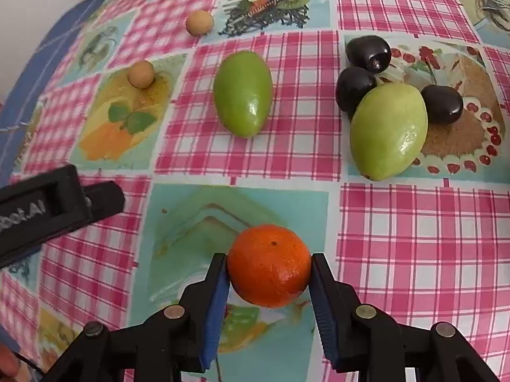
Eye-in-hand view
Prompt: Confirm or deny: the tangerine at [268, 259] is wider than 69 millimetres.
Response: No

